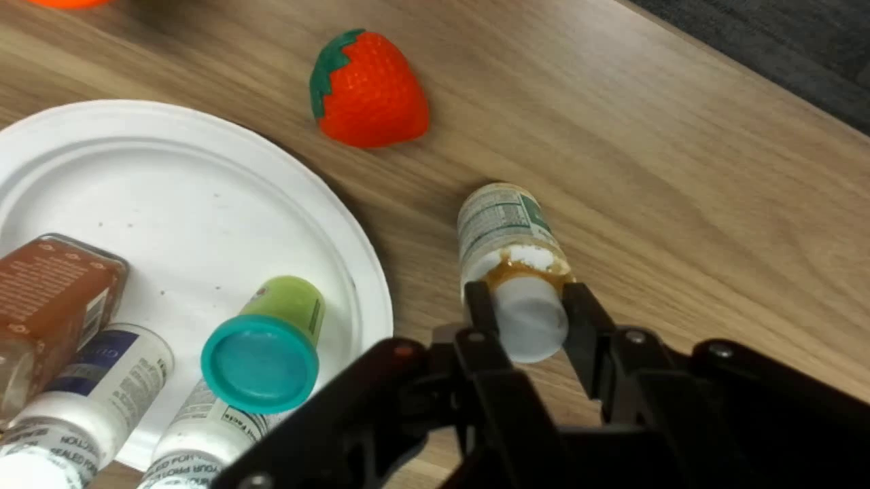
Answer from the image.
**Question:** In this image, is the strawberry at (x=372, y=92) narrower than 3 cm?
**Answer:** No.

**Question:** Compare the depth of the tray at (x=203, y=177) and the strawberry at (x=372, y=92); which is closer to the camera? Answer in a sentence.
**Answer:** When the tray at (x=203, y=177) and the strawberry at (x=372, y=92) are compared by distance to the camera, the closer is the strawberry.

